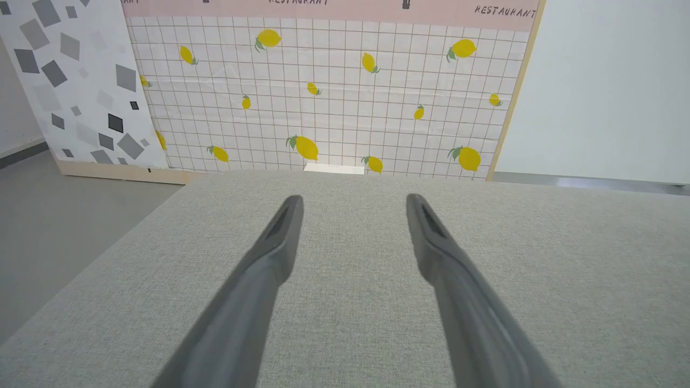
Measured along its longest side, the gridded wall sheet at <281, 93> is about 1.229 m.
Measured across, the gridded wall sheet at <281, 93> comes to 0.456 m.
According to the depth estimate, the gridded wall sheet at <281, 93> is 0.869 m from the camera.
